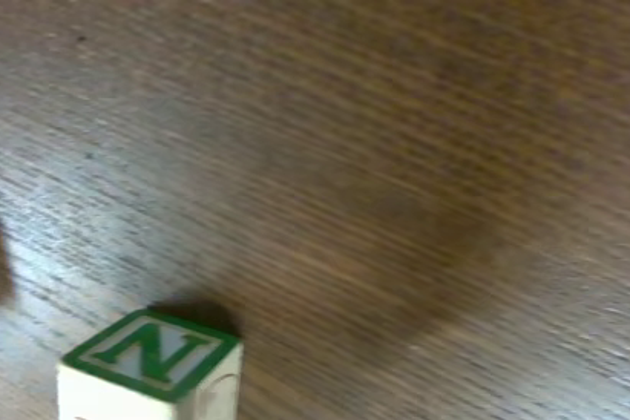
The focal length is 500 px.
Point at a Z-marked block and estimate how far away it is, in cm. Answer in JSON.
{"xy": [149, 377], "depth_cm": 10.1}
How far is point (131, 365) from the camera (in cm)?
10.5
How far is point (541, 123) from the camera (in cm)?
8.4
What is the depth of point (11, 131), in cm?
12.4
